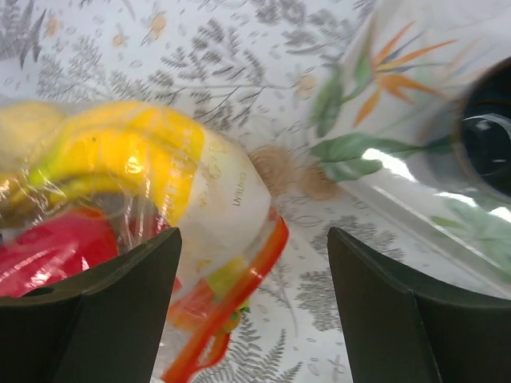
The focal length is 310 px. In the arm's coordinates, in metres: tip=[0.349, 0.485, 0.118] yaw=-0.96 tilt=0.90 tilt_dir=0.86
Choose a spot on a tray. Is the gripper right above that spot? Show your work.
Tray: pixel (383, 159)
Spot straight below the gripper: (275, 225)
Offset right in the image ~ 0.066 m
Offset up in the image ~ 0.042 m
Image right, in the arm's axes = (cos(yaw), sin(yaw)) = (cos(-0.96), sin(-0.96)) = (0.574, -0.819)
Image up, in the arm's axes = (-sin(yaw), cos(yaw)) = (0.819, 0.574)
Move = offset right * image right + offset up * image up = 0.066 * (0.574, -0.819) + 0.042 * (0.819, 0.574) = (0.072, -0.030) m
Goal = tip + move = (0.349, 0.485) + (0.072, -0.030) = (0.421, 0.455) m
Length of the move = sqrt(0.072**2 + (-0.030)**2) = 0.078 m
Lined up (within 0.02 m)? 0.078 >= 0.02, so no
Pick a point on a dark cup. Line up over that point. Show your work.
Dark cup: pixel (489, 136)
Spot straight below the gripper: (275, 225)
Offset right in the image ~ 0.123 m
Offset up in the image ~ 0.053 m
Image right, in the arm's axes = (cos(yaw), sin(yaw)) = (cos(-0.96), sin(-0.96)) = (0.574, -0.819)
Image up, in the arm's axes = (-sin(yaw), cos(yaw)) = (0.819, 0.574)
Move = offset right * image right + offset up * image up = 0.123 * (0.574, -0.819) + 0.053 * (0.819, 0.574) = (0.114, -0.070) m
Goal = tip + move = (0.349, 0.485) + (0.114, -0.070) = (0.463, 0.415) m
Length of the move = sqrt(0.114**2 + (-0.070)**2) = 0.134 m
Already lined up (within 0.02 m)? 0.134 >= 0.02, so no
